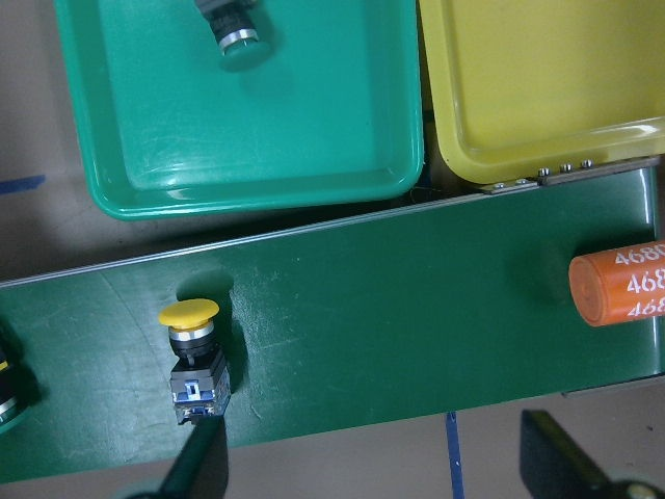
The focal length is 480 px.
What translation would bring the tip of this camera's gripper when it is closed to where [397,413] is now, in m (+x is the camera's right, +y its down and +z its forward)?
(0.031, 0.060, 0.185)

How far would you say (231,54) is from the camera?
1.087 feet

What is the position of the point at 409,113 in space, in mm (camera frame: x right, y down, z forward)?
(51, -95, 345)

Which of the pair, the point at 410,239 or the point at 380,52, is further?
the point at 380,52

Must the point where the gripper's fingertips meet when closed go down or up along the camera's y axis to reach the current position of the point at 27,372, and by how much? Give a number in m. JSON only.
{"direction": "down", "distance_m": 0.029}

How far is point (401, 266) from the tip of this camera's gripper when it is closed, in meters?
0.176

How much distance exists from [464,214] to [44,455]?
1.144 feet

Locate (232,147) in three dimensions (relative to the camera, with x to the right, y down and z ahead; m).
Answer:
(-0.083, -0.078, 0.375)

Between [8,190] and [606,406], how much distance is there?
53.6 cm

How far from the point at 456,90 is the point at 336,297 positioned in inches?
7.08

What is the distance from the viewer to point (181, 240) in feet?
1.290

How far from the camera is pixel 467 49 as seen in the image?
359mm

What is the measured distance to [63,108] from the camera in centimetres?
37.1

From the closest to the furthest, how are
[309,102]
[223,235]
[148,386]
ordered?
[148,386] < [309,102] < [223,235]

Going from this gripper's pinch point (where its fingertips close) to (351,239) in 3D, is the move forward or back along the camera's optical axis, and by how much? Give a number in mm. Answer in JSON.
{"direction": "forward", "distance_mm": 163}

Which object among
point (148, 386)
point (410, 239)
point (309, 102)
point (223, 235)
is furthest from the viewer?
point (223, 235)

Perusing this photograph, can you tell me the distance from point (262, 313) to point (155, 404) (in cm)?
10.5

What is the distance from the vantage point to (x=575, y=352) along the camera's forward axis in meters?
0.336

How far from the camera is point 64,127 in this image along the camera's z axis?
374 mm

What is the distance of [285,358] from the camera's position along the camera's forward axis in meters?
0.340

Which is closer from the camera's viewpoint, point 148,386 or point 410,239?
point 410,239

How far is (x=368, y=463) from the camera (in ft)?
1.420

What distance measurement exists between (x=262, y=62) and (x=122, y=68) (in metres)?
0.107

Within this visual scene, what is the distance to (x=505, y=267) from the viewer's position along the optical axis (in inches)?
12.81

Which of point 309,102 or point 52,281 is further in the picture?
point 309,102

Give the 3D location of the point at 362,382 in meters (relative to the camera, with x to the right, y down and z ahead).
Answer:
(0.017, 0.096, 0.342)

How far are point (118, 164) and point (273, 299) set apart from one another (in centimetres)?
16.6
